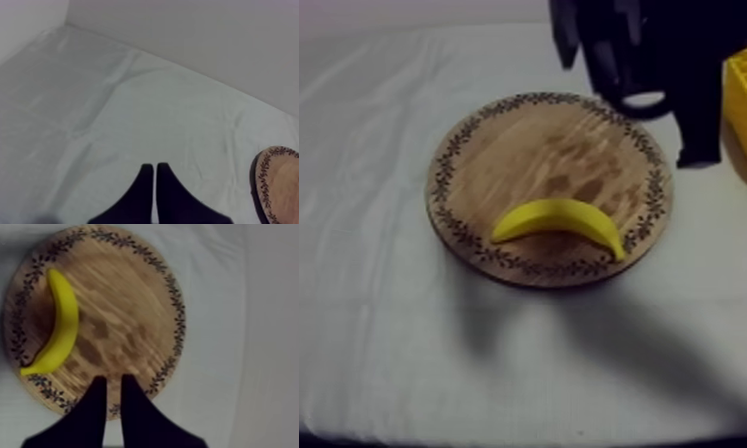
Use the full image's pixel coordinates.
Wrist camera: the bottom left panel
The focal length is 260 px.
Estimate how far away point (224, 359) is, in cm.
52.6
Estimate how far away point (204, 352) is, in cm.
49.4
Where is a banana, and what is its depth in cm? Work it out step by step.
Pixel: (59, 324)
Edge pixels: (42, 374), (68, 281)
Apparent size = sqrt((68 - 42)^2 + (374 - 281)^2) = 97 px
Physical size ≈ 12.5 cm
Depth = focal length * physical size / apparent size = 260 * 12.5 / 97 = 33.5 cm
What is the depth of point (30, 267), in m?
0.322
